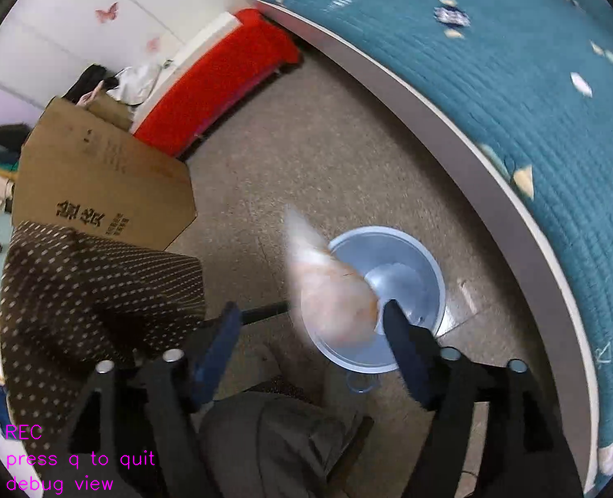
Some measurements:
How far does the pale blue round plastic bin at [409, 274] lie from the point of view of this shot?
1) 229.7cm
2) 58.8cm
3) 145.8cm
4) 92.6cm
2

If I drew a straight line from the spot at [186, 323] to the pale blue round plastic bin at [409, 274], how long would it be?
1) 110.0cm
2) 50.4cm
2

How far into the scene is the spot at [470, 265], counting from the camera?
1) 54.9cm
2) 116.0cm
1

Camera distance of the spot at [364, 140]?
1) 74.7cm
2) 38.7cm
1

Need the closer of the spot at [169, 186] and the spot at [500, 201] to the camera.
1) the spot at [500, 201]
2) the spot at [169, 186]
1

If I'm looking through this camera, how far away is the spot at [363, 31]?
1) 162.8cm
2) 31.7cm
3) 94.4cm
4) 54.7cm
2

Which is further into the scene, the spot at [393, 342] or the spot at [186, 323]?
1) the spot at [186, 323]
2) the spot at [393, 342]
1

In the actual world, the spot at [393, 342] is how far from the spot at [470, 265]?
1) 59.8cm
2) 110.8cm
1

